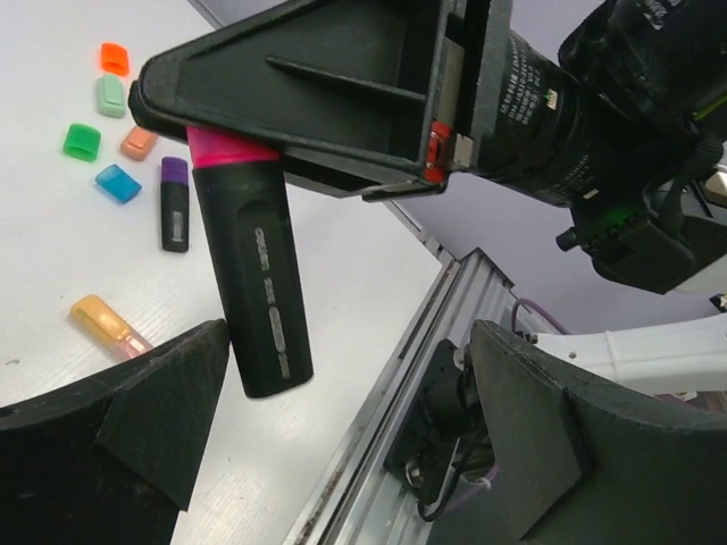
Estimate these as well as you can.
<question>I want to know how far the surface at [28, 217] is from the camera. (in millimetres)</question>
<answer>360</answer>
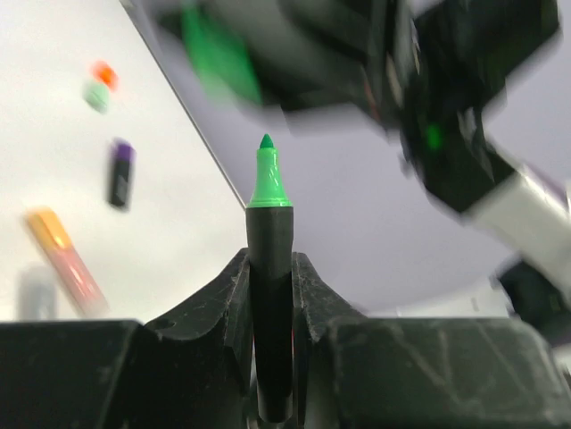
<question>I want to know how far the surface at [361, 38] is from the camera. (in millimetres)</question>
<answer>143</answer>
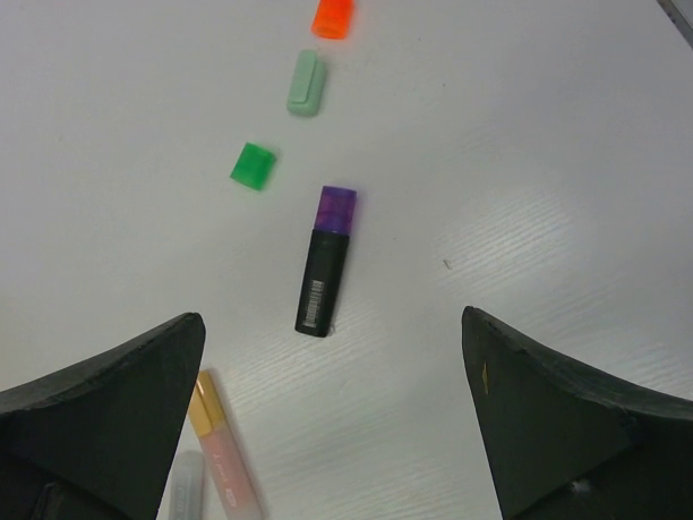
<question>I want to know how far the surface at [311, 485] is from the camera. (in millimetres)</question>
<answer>306</answer>
